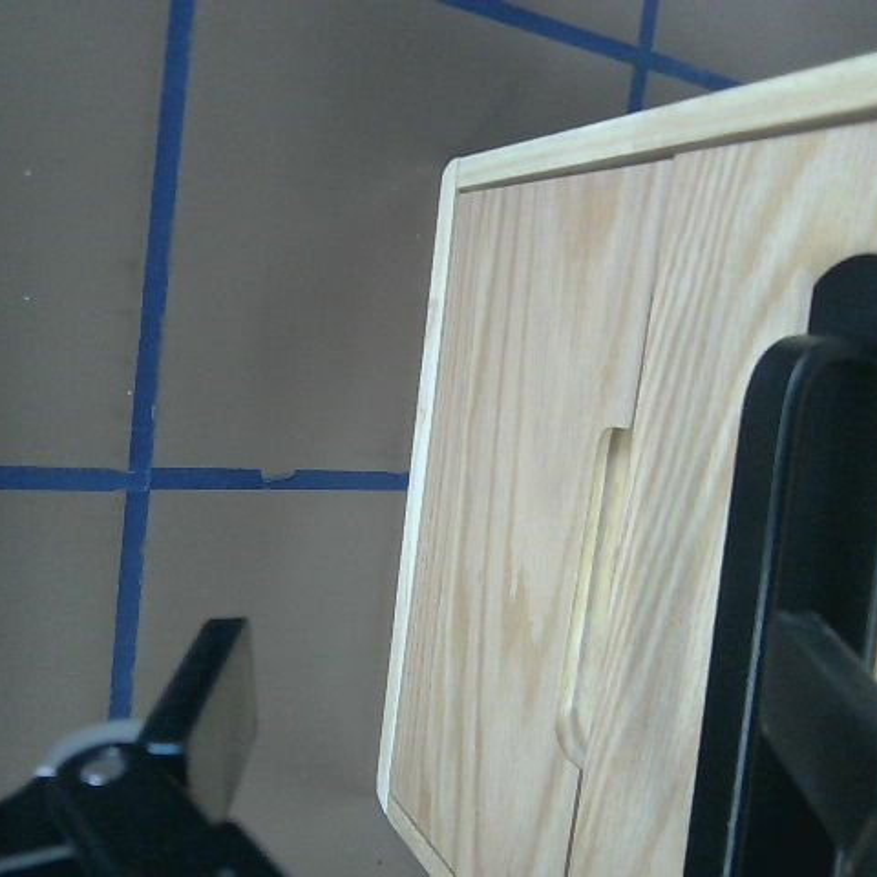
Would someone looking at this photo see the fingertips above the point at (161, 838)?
Yes.
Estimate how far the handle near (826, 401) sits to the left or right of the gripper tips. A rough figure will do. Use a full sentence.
The arm's lateral step to align the jaws with the handle near (826, 401) is 3 in to the right.
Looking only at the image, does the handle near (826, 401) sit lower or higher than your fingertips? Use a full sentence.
In the image, the handle near (826, 401) appears higher than the fingertips.
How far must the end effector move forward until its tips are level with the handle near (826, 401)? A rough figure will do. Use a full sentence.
In the pointing direction, the distance still to close between the jaws and the handle near (826, 401) is 2 in.
